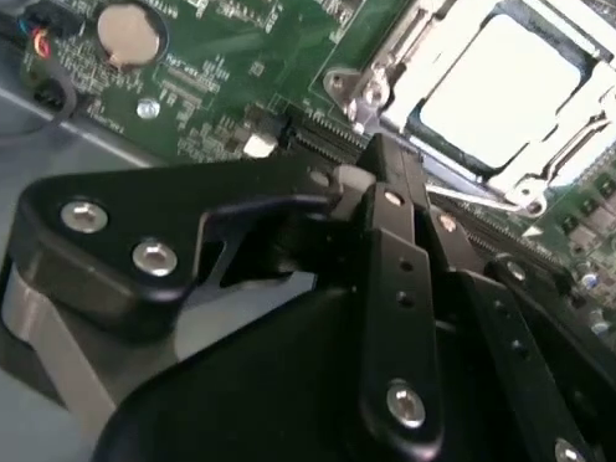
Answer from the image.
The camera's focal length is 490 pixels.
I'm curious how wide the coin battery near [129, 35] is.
Around 2.2 cm, I'd say.
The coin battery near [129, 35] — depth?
Somewhere near 16.0 cm.
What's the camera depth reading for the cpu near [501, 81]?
Roughly 16.4 cm from the viewpoint.
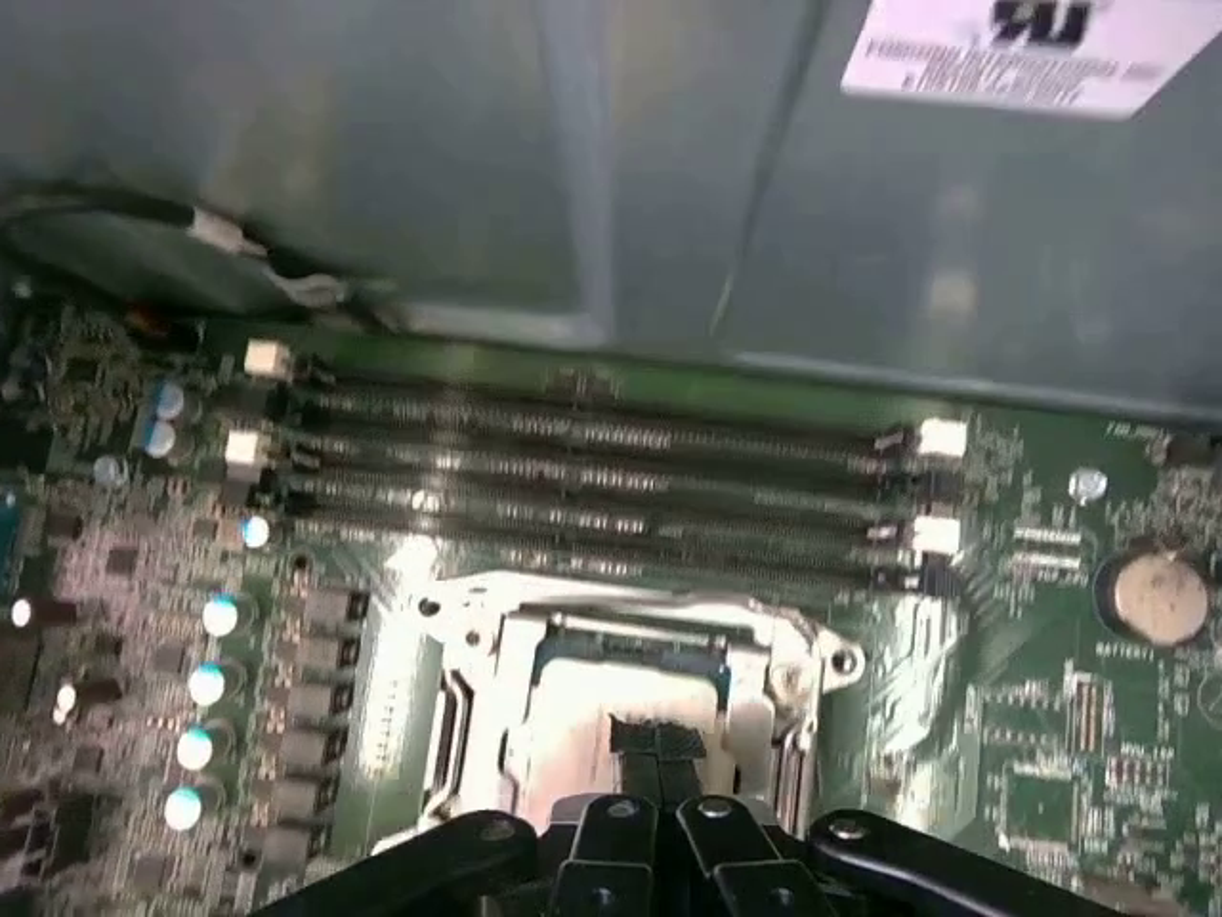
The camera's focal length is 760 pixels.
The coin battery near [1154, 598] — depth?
Somewhere near 16.4 cm.
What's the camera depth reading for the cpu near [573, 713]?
Roughly 16.4 cm from the viewpoint.
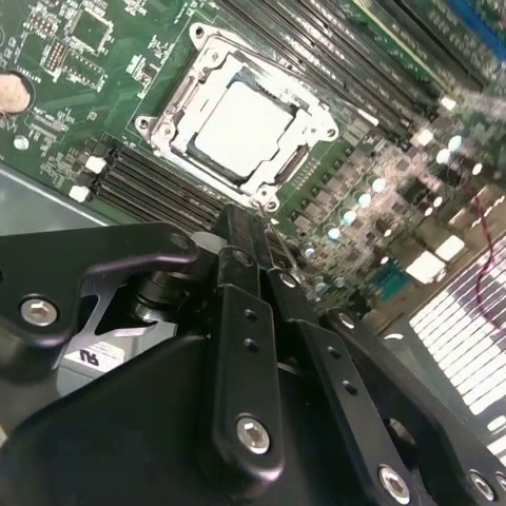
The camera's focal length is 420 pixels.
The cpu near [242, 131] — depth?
Somewhere near 23.5 cm.
